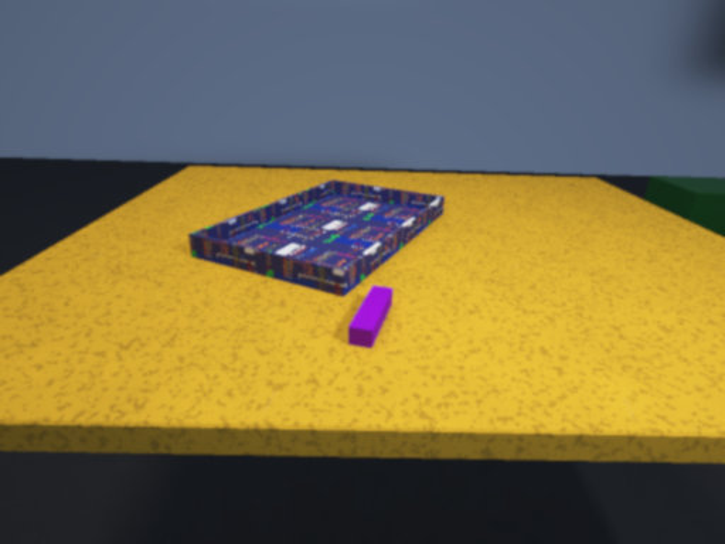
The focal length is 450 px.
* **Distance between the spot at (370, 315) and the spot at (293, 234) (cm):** 28.7
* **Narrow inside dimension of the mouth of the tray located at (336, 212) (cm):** 22.2
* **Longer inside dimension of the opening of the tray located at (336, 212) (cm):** 36.7
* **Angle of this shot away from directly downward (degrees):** 66
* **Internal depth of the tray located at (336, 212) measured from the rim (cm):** 2.8
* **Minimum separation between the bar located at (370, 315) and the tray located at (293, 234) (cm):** 3.2
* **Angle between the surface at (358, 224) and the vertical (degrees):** 90
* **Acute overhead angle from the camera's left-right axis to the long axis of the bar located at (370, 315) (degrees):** 75
